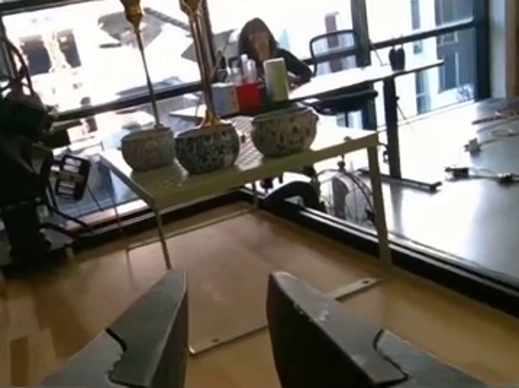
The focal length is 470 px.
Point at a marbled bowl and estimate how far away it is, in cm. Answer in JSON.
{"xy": [283, 133], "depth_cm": 42.7}
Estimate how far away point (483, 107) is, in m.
4.709
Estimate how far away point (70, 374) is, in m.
0.061
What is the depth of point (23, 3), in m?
3.633
